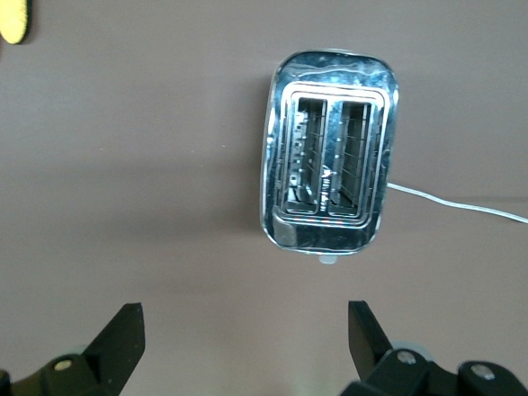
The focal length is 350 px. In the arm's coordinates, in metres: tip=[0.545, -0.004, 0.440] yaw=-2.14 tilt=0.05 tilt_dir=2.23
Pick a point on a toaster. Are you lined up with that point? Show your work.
Toaster: pixel (330, 175)
Going straight down, the gripper lands at: (262, 193)
Error right in the picture ~ 0.083 m
Error up in the picture ~ 0.022 m
Picture right, in the arm's axes = (cos(yaw), sin(yaw)) = (cos(-2.14), sin(-2.14)) = (-0.539, -0.842)
Picture up, in the arm's axes = (-sin(yaw), cos(yaw)) = (0.842, -0.539)
Move = error right * picture right + error up * picture up = 0.083 * (-0.539, -0.842) + 0.022 * (0.842, -0.539) = (-0.026, -0.082) m
Goal = tip + move = (0.545, -0.004) + (-0.026, -0.082) = (0.519, -0.086) m
Length of the move = sqrt((-0.026)**2 + (-0.082)**2) = 0.086 m
Lined up (within 0.02 m)? 0.086 >= 0.02, so no
